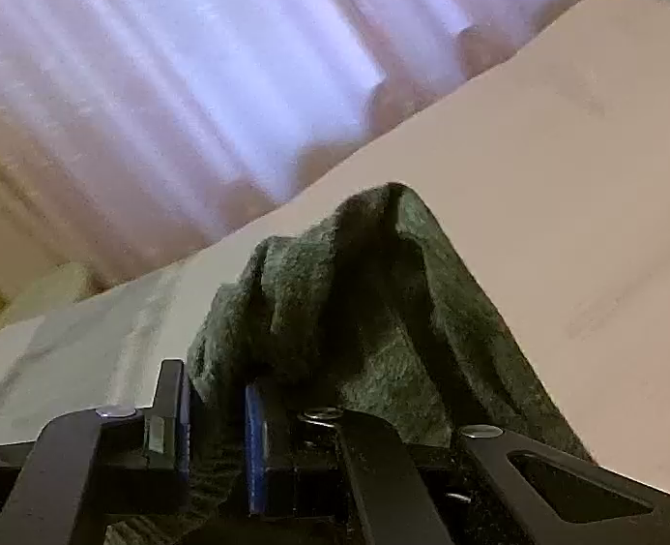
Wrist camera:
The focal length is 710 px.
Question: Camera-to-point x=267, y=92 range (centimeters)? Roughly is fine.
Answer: 156 cm

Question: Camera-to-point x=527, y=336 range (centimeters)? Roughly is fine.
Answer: 75 cm

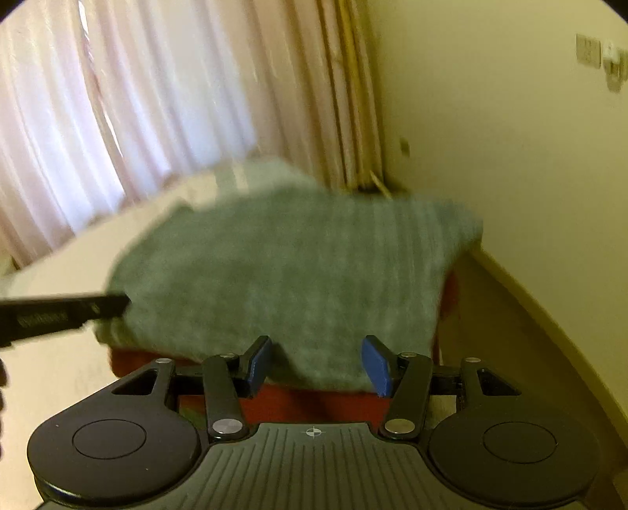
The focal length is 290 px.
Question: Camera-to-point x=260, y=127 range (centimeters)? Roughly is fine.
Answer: 135 cm

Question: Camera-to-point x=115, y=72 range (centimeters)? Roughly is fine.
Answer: 89 cm

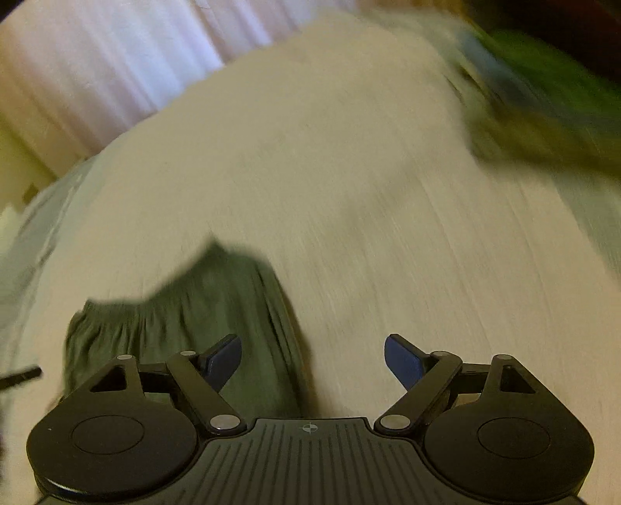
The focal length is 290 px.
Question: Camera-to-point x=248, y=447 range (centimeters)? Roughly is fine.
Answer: 5 cm

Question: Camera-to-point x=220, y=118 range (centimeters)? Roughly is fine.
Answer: 46 cm

